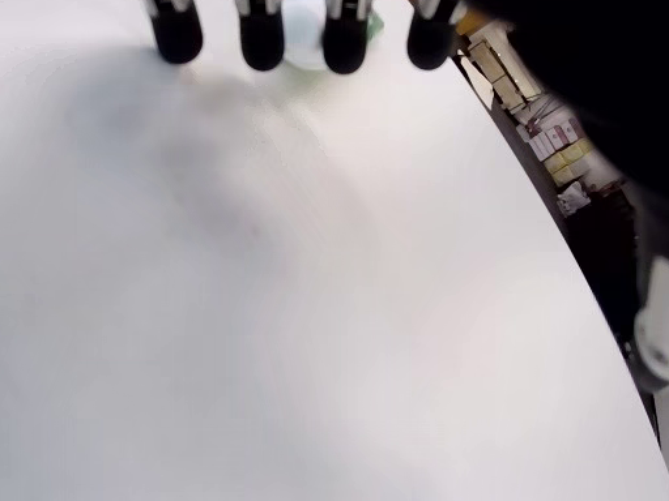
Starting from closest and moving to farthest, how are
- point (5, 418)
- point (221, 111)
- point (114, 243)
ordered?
point (5, 418) → point (114, 243) → point (221, 111)

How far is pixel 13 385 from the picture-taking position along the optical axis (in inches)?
2.57

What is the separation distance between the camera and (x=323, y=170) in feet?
0.53

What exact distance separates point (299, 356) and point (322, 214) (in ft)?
0.15

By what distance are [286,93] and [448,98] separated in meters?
0.21

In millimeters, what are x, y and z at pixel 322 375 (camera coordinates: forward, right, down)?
(119, -3, 28)

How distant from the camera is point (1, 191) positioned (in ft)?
0.25

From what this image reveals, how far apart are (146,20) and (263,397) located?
0.325 feet

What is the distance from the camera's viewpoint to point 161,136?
11.4 centimetres

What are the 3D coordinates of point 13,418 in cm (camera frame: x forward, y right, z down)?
(6.3, -4.5, 2.4)

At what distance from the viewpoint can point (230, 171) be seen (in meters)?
0.13

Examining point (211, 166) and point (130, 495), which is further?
point (211, 166)

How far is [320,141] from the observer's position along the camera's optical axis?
0.17 m

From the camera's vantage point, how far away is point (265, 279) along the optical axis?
0.390ft

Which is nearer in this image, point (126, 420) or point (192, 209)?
point (126, 420)

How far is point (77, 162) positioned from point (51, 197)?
0.01 m

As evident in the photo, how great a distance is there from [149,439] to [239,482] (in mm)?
19

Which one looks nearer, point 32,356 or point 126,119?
point 32,356

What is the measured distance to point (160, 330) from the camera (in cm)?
9.1

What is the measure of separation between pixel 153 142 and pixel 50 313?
49 millimetres

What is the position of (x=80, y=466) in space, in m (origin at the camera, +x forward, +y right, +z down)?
(0.067, -0.037, 0.032)

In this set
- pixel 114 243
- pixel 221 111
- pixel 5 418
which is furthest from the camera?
pixel 221 111

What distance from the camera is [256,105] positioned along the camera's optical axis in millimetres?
150
